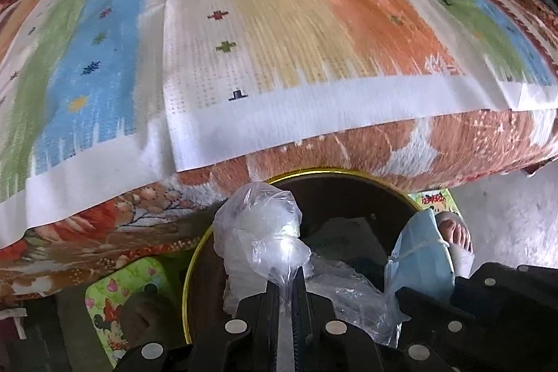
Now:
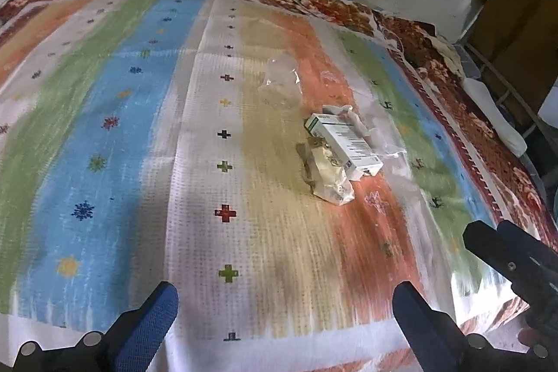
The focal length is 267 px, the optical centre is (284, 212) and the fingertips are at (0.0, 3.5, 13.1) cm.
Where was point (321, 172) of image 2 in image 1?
out of view
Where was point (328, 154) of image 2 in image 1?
out of view
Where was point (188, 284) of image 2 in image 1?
[187, 65]
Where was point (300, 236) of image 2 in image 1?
[297, 14]
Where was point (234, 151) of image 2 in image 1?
out of view
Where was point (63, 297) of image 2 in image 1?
[73, 128]
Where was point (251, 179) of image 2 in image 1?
out of view
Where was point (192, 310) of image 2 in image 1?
[192, 83]
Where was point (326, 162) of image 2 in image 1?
out of view
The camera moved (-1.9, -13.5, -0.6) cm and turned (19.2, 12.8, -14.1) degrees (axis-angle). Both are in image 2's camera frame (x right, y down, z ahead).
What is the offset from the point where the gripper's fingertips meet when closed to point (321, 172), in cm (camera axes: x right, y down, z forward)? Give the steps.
In image 1: out of view, so can't triangulate
Depth by eye ≈ 29.3 cm
Right of the camera = (x − centre x) × depth ÷ focal length = (321 − 284) × 29.3 ÷ 267 = 4.1 cm
Down from the camera = (y − centre y) × depth ÷ focal length = (172 − 212) × 29.3 ÷ 267 = -4.4 cm
Offset = (right, down, depth) − fingertips = (4.1, -4.4, 29.3) − (0.0, 3.5, 13.1) = (4.1, -7.9, 16.2) cm
Is that point where the fingertips would close? no
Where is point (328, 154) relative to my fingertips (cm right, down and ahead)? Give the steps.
In image 1: out of view, so can't triangulate
Depth by eye ≈ 30.8 cm
Right of the camera = (x − centre x) × depth ÷ focal length = (328 − 284) × 30.8 ÷ 267 = 5.1 cm
Down from the camera = (y − centre y) × depth ÷ focal length = (154 − 212) × 30.8 ÷ 267 = -6.7 cm
Offset = (right, down, depth) − fingertips = (5.1, -6.7, 30.8) − (0.0, 3.5, 13.1) = (5.1, -10.2, 17.7) cm
Is that point where the fingertips would close? no
